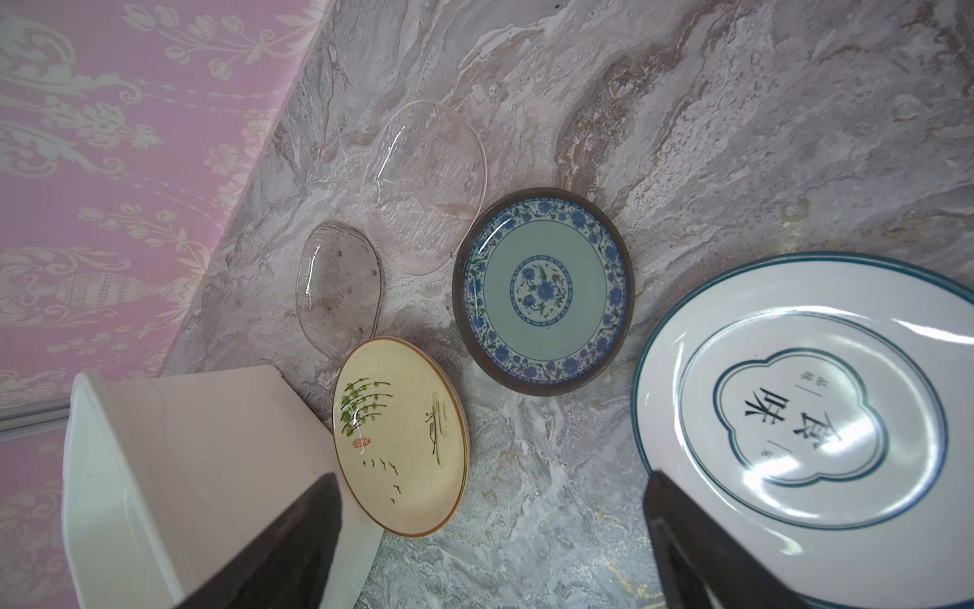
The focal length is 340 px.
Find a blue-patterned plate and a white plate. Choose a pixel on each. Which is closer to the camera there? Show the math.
Blue-patterned plate: at (543, 269), depth: about 27.8 cm
White plate: at (803, 385), depth: about 20.1 cm
Comparison: 20.1 < 27.8
Closer: white plate
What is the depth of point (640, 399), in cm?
23.2
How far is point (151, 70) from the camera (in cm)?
38.7
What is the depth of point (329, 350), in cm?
42.3
